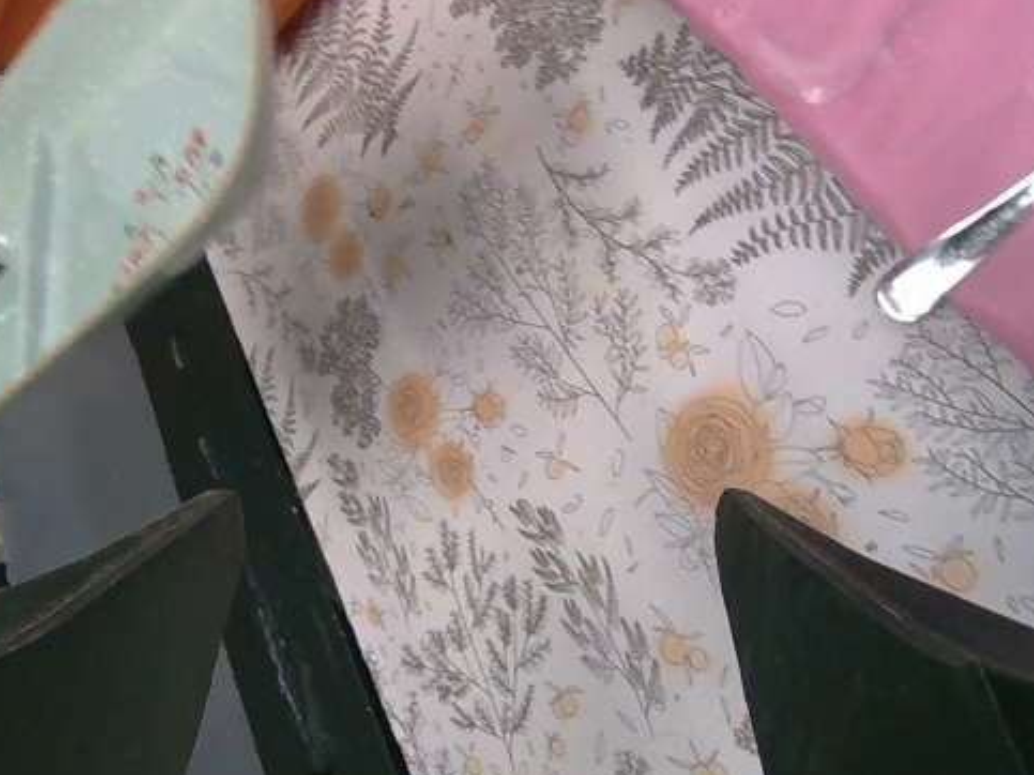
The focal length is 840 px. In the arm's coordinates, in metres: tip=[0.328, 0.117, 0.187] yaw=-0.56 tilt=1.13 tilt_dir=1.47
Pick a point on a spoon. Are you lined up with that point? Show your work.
Spoon: at (915, 287)
Where the gripper would land if lowered vertically: (846, 493)
Error right in the picture ≈ 0.025 m
Error up in the picture ≈ 0.064 m
Picture right, in the arm's axes = (cos(yaw), sin(yaw)) = (cos(-0.56), sin(-0.56)) = (0.847, -0.531)
Picture up, in the arm's axes = (-sin(yaw), cos(yaw)) = (0.531, 0.847)
Move = error right · picture right + error up · picture up = 0.025 · (0.847, -0.531) + 0.064 · (0.531, 0.847) = (0.055, 0.041) m
New position = tip + move = (0.328, 0.117) + (0.055, 0.041) = (0.383, 0.158) m
Length of the move = √(0.055² + 0.041²) = 0.069 m
Lined up (within 0.02 m)? 0.069 ≥ 0.02, so no
